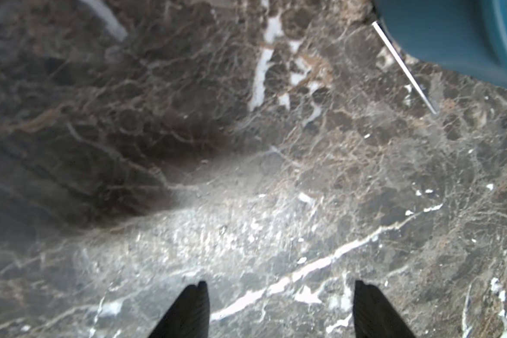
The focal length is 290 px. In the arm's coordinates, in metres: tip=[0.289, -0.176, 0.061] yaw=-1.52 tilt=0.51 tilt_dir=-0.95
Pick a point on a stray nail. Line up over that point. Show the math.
Stray nail: pixel (405, 69)
Going straight down, the gripper lands at: (240, 229)
Error right in the picture ≈ 0.095 m
Error up in the picture ≈ 0.068 m
Picture right, in the arm's axes = (cos(yaw), sin(yaw)) = (cos(-1.52), sin(-1.52)) = (0.051, -0.999)
Picture up, in the arm's axes = (-sin(yaw), cos(yaw)) = (0.999, 0.051)
Move = error right · picture right + error up · picture up = 0.095 · (0.051, -0.999) + 0.068 · (0.999, 0.051) = (0.073, -0.091) m
Target = tip + move = (0.289, -0.176) + (0.073, -0.091) = (0.362, -0.267) m
Distance to move = √(0.073² + (-0.091)²) = 0.117 m
Lined up already (within 0.02 m)? 0.117 ≥ 0.02, so no
